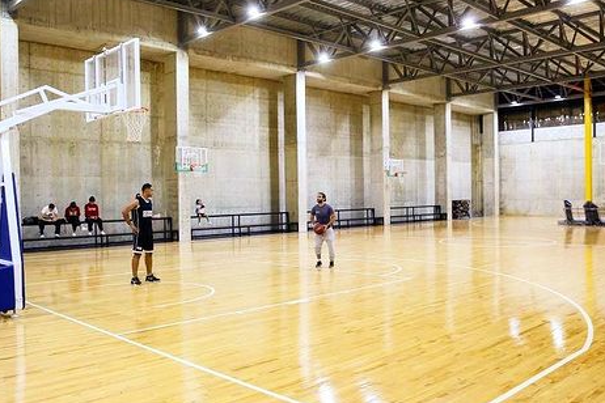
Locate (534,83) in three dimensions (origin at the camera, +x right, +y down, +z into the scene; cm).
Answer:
(1142, -583, 2853)

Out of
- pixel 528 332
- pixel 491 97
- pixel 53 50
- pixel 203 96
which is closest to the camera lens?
pixel 528 332

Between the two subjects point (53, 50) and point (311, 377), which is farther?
point (53, 50)

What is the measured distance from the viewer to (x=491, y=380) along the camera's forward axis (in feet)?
15.8

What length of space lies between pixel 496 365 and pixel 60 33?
1586 centimetres

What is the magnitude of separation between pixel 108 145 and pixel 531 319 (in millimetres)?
15476

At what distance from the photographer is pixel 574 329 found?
21.5 ft

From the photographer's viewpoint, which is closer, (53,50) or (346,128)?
(53,50)

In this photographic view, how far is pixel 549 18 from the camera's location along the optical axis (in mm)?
21352

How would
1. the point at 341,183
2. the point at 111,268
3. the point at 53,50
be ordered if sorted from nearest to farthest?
the point at 111,268, the point at 53,50, the point at 341,183

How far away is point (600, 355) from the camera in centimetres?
551

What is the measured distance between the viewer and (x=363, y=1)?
1910 cm

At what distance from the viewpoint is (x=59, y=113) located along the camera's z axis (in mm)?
18017

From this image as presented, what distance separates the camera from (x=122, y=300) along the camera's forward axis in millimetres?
8844

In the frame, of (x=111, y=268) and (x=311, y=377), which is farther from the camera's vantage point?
(x=111, y=268)

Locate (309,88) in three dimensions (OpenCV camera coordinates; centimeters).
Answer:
(32, -507, 2589)

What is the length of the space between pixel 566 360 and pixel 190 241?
15596 mm

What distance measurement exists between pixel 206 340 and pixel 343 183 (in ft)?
70.0

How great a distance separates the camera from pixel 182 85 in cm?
1936

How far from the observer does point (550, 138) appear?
3363 centimetres

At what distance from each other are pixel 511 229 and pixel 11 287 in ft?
64.9

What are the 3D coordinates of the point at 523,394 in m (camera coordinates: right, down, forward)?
(1.70, 1.49, 4.45)

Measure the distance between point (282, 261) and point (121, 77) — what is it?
5702 mm
